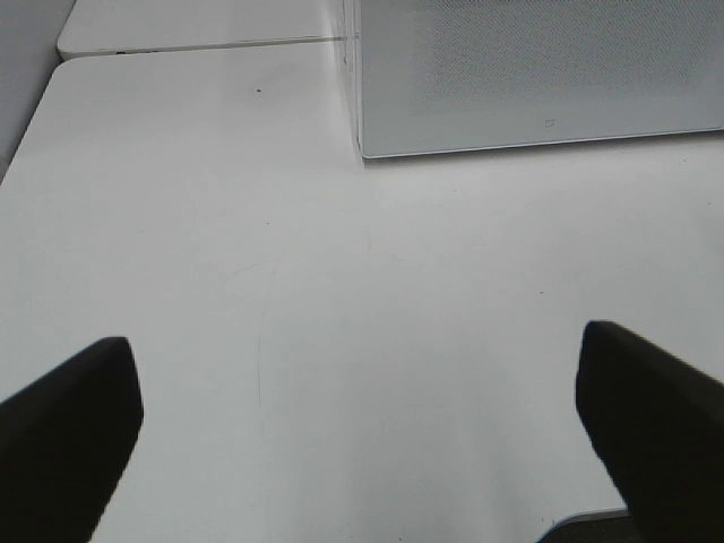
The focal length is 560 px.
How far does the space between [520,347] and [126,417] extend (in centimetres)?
33.7

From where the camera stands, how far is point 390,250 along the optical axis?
472 millimetres

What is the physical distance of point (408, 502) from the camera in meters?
0.339

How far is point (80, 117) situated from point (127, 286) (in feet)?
0.847

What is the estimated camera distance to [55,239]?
49.0 cm

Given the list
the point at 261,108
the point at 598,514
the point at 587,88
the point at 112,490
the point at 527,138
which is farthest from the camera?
the point at 261,108

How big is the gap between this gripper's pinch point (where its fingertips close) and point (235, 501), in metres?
0.264

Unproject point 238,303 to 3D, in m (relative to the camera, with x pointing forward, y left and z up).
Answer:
(0.439, 0.096, -0.045)

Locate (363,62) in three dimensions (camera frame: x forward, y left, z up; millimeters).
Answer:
(454, -3, 149)

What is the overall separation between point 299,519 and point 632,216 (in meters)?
0.365

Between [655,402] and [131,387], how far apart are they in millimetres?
101

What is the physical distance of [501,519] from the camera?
33.2 cm

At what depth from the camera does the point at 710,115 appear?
52.8 centimetres

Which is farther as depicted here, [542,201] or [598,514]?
[542,201]

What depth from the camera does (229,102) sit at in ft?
2.028

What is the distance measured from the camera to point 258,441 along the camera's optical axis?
366mm

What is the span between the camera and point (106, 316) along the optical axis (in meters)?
0.435

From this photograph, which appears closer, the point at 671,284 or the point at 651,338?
the point at 651,338

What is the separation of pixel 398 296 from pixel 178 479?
0.199 meters

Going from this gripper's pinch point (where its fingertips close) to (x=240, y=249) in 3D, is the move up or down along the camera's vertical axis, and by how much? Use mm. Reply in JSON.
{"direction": "up", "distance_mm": 29}

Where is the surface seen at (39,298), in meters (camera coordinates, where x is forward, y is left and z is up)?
(0.448, 0.255, -0.041)

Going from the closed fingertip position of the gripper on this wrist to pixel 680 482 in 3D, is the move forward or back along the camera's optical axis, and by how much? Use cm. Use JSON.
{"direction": "back", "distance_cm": 3.2}

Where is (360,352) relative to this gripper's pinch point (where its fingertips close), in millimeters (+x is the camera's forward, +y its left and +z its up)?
(287, 0, -45)

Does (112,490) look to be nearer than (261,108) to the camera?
Yes

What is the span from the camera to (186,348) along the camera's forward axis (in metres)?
0.413

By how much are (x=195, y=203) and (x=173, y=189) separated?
0.031 m

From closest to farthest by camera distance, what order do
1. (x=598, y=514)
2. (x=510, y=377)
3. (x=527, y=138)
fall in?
(x=598, y=514), (x=510, y=377), (x=527, y=138)
